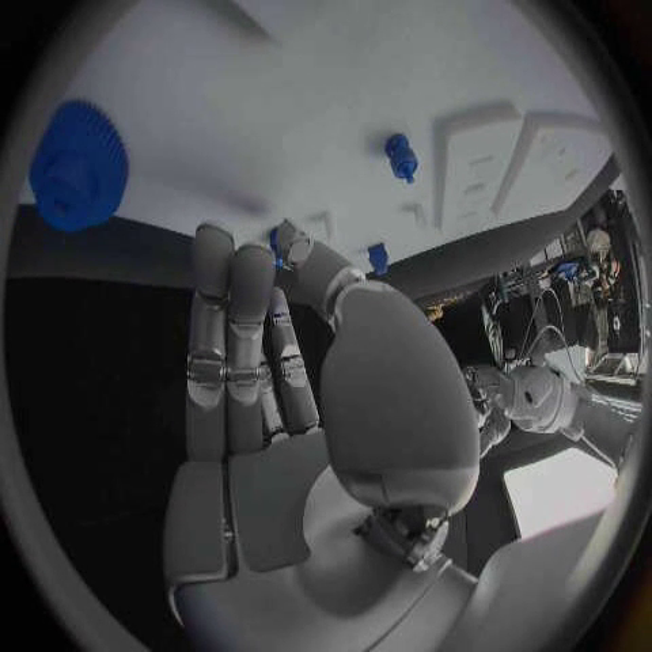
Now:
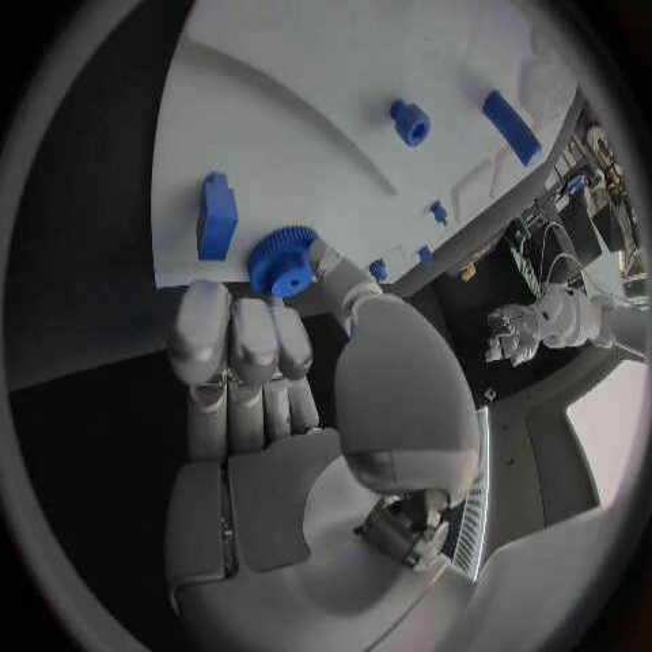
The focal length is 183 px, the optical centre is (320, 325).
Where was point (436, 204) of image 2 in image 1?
[398, 139]
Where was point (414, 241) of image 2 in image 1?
[359, 221]
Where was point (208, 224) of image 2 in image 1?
moved
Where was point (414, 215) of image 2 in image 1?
[348, 146]
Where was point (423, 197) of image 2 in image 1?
[362, 96]
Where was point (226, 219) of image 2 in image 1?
moved
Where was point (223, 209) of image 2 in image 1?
moved
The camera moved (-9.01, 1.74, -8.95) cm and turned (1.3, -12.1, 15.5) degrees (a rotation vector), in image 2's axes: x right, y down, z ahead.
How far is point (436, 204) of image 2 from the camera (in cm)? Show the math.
Same point in image 1: (398, 139)
Lens distortion: too large to triangulate
Depth by eye ≈ 15.4 cm
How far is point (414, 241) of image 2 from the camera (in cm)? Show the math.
Same point in image 1: (359, 221)
Lens distortion: too large to triangulate
Depth by eye ≈ 22.5 cm
